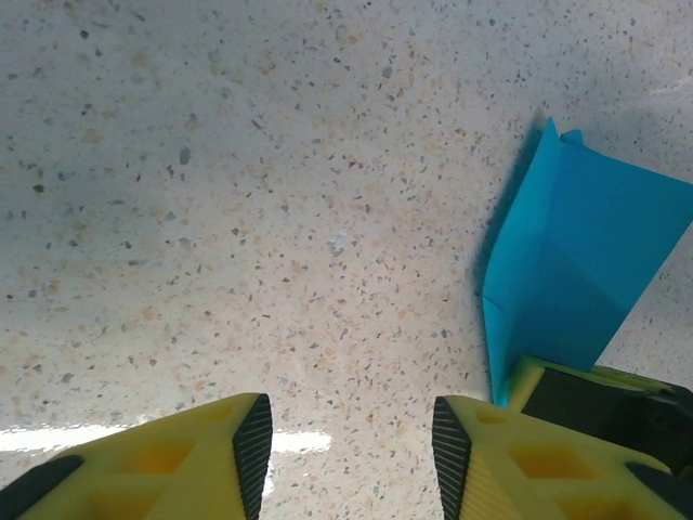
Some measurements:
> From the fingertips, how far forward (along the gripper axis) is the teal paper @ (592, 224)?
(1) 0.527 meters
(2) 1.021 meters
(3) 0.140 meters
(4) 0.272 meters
(3) 0.140 meters
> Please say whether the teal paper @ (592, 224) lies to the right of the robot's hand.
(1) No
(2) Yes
(2) Yes
